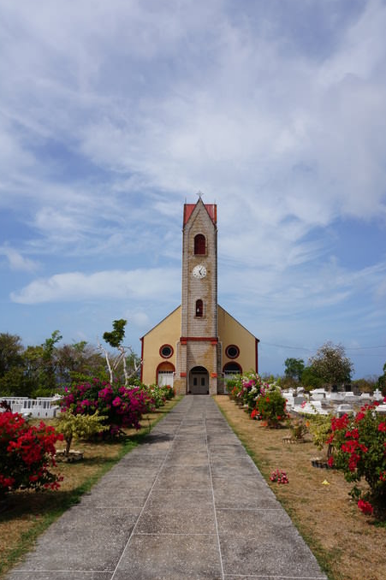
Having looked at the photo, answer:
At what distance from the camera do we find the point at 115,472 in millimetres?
8766

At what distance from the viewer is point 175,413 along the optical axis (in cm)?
2188

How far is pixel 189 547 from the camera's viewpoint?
4852mm

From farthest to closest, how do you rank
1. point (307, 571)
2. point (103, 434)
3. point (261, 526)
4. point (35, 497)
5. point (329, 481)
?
point (103, 434) → point (329, 481) → point (35, 497) → point (261, 526) → point (307, 571)

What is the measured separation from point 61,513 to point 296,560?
11.2 ft

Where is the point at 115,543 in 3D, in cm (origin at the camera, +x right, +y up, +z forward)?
(-90, -296, 495)

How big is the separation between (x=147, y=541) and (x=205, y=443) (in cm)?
736

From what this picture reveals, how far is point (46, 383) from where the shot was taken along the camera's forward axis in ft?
104

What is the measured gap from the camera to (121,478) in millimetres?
8237

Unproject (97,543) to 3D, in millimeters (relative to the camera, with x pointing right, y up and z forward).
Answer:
(-1108, -2963, 4961)

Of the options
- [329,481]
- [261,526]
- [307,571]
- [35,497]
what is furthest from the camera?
[329,481]

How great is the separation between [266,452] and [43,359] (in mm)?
27879

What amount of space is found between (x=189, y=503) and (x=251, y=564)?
2240 mm

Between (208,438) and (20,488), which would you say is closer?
(20,488)

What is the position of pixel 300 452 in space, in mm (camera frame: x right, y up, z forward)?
(2875, -4331, 11375)

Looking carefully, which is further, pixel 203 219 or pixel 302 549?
pixel 203 219

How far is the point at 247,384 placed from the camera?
63.3ft

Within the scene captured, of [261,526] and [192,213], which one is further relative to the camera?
[192,213]

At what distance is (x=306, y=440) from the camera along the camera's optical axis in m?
13.2

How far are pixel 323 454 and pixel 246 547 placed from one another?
679cm

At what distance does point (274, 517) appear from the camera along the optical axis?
235 inches

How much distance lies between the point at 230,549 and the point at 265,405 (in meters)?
11.5

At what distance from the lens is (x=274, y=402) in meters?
16.0
